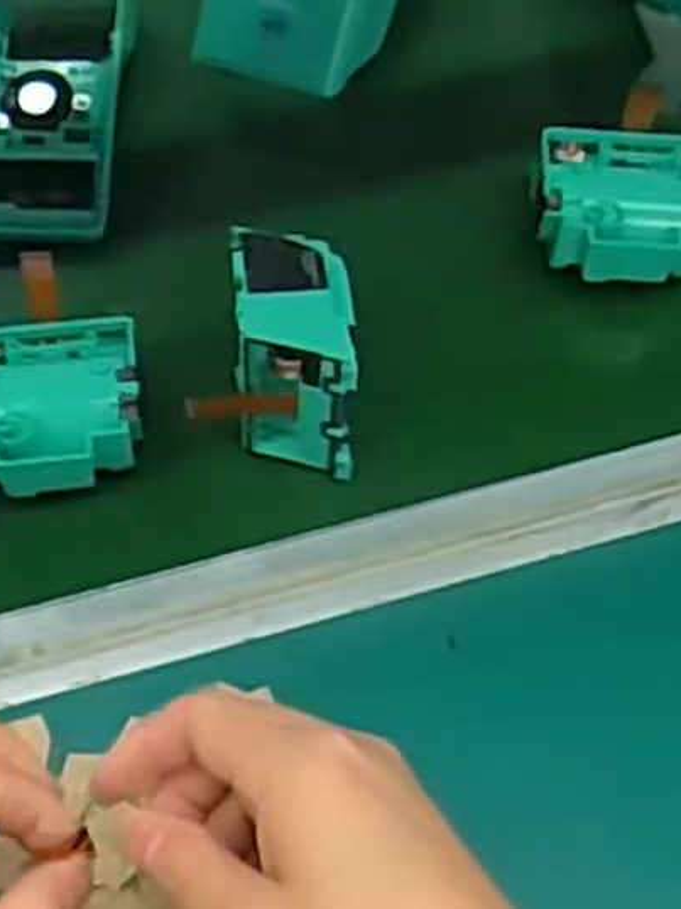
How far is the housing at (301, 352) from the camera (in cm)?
48.3
